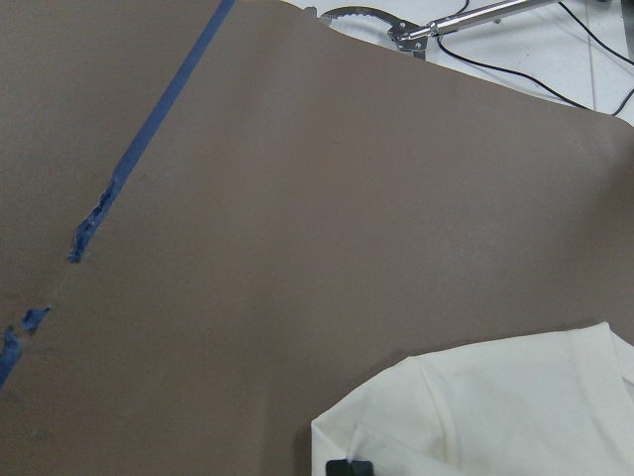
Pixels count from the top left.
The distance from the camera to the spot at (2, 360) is 8.8 inches.
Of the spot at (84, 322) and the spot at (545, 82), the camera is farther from the spot at (545, 82).
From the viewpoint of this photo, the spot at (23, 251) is 9.9 inches away.
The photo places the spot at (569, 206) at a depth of 13.2 inches.
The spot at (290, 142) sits 12.6 inches from the camera.
